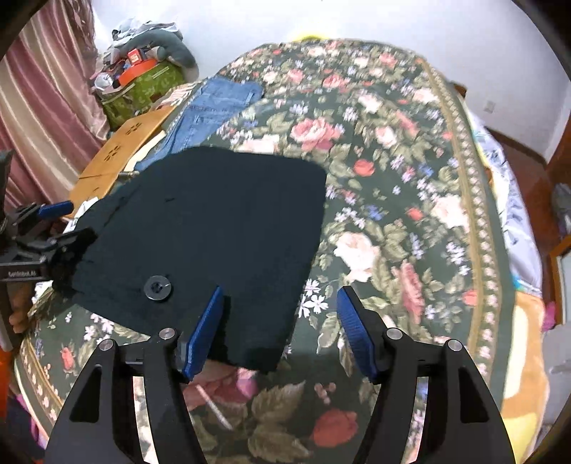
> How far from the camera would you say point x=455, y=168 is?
249 mm
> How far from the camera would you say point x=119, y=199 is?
195 mm
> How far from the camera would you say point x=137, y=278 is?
134 mm
